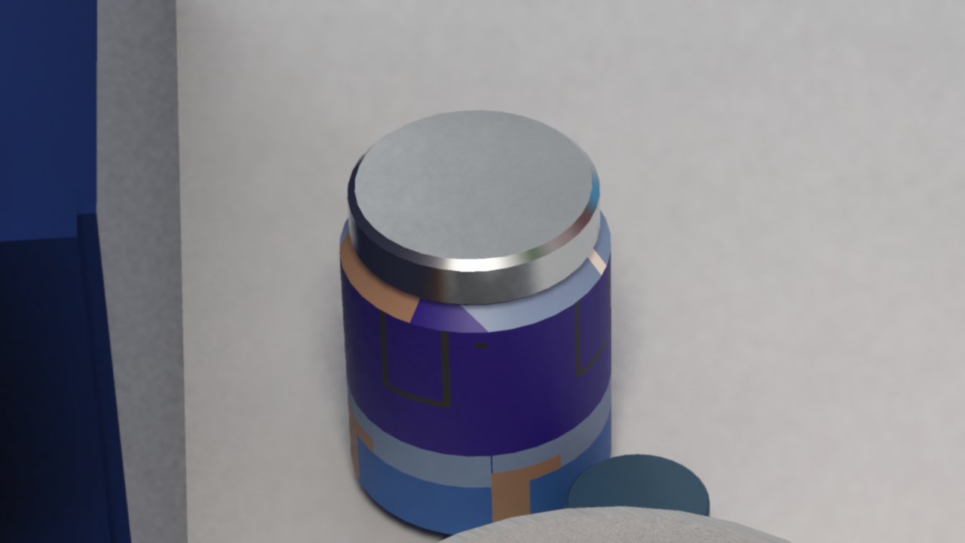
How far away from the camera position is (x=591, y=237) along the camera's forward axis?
3.476 ft

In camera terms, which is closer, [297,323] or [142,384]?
[142,384]

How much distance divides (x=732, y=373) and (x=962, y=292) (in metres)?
0.07

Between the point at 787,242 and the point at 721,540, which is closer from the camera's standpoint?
the point at 721,540

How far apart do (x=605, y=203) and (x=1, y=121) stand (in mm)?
457

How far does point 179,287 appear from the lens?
116.3 cm

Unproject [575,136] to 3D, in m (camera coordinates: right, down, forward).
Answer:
(0.028, -0.040, 1.234)

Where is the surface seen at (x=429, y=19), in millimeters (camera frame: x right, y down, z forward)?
(-16, -78, 1280)

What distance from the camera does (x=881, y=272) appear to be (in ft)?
3.88

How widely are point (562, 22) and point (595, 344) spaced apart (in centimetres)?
22.2

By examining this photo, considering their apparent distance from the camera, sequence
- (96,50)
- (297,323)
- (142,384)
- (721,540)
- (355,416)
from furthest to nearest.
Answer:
(297,323), (355,416), (721,540), (142,384), (96,50)

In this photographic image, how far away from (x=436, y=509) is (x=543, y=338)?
0.209 ft

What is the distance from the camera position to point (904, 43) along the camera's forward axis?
4.150 feet

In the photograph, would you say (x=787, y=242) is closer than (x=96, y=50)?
No

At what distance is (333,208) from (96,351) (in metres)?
0.44

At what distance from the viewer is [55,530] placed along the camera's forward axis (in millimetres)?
789

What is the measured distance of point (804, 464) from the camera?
3.684 feet

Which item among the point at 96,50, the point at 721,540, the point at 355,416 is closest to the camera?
the point at 96,50

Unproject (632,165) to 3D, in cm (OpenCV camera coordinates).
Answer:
(4.4, -3.1, 122.3)

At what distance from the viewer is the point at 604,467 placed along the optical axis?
42.61 inches

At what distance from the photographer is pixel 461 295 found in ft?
3.43

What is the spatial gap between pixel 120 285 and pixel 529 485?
285 mm

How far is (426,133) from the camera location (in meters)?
1.08
